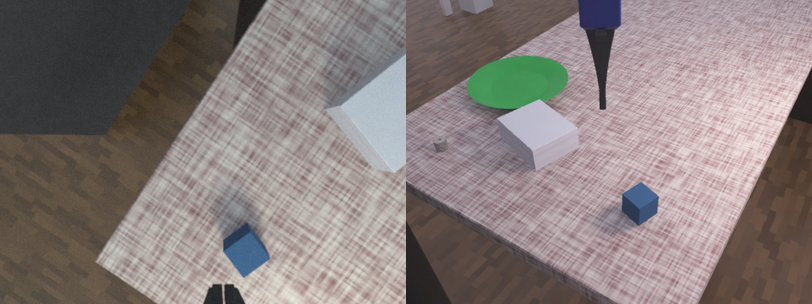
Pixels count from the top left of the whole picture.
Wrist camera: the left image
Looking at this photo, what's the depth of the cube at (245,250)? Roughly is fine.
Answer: About 340 mm.
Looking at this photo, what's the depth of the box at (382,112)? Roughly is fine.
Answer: About 316 mm.
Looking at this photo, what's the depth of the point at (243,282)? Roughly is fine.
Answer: About 381 mm.
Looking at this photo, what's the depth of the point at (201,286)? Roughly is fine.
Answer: About 384 mm.
